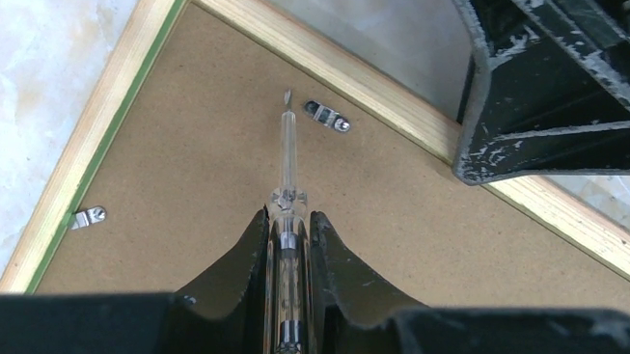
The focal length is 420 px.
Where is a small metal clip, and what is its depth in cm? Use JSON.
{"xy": [91, 216], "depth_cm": 21.3}
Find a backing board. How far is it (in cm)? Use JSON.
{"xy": [184, 182], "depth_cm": 20.6}
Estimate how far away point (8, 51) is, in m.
0.216
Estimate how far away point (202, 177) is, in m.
0.205
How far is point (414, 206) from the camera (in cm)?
19.6
